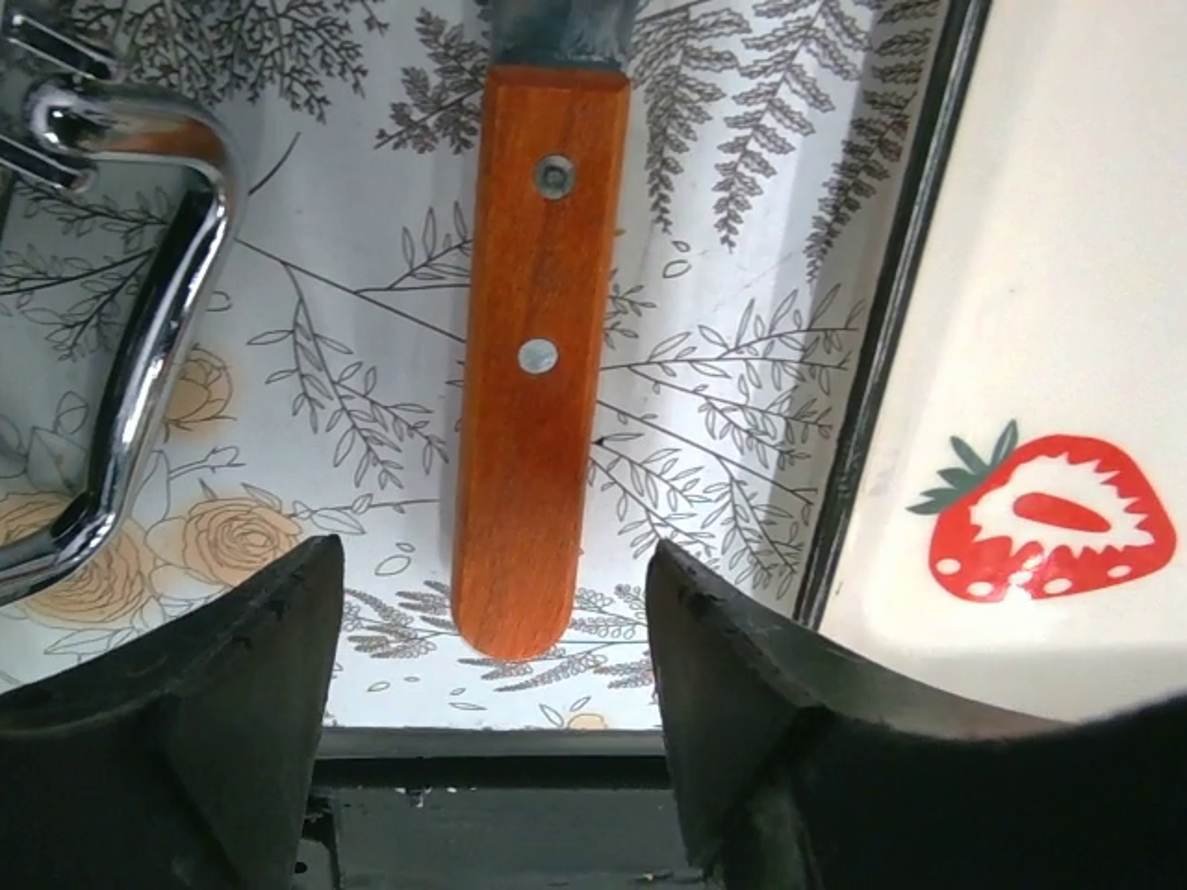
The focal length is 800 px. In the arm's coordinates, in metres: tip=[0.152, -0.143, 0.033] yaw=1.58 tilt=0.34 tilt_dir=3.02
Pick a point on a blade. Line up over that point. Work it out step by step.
Blade: pixel (592, 47)
Where the gripper would land: (488, 527)
Error right in the image ≈ 0.018 m
Error up in the image ≈ 0.084 m
Image right, in the arm's axes = (cos(yaw), sin(yaw)) = (cos(1.58), sin(1.58)) = (-0.009, 1.000)
Image up, in the arm's axes = (-sin(yaw), cos(yaw)) = (-1.000, -0.009)
Move = error right × image right + error up × image up = 0.018 × (-0.009, 1.000) + 0.084 × (-1.000, -0.009) = (-0.084, 0.017) m
New position = tip + move = (0.152, -0.143) + (-0.084, 0.017) = (0.068, -0.126) m
Distance to move = √((-0.084)² + 0.017²) = 0.086 m
Lined up to begin with (within 0.02 m)? 0.086 ≥ 0.02, so no
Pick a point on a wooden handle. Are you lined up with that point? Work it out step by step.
Wooden handle: pixel (553, 115)
Where the gripper would land: (488, 527)
Error right in the image ≈ 0.011 m
Error up in the image ≈ 0.075 m
Image right, in the arm's axes = (cos(yaw), sin(yaw)) = (cos(1.58), sin(1.58)) = (-0.009, 1.000)
Image up, in the arm's axes = (-sin(yaw), cos(yaw)) = (-1.000, -0.009)
Move = error right × image right + error up × image up = 0.011 × (-0.009, 1.000) + 0.075 × (-1.000, -0.009) = (-0.075, 0.010) m
New position = tip + move = (0.152, -0.143) + (-0.075, 0.010) = (0.077, -0.133) m
Distance to move = √((-0.075)² + 0.010²) = 0.076 m
Lined up (within 0.02 m)? 0.076 ≥ 0.02, so no
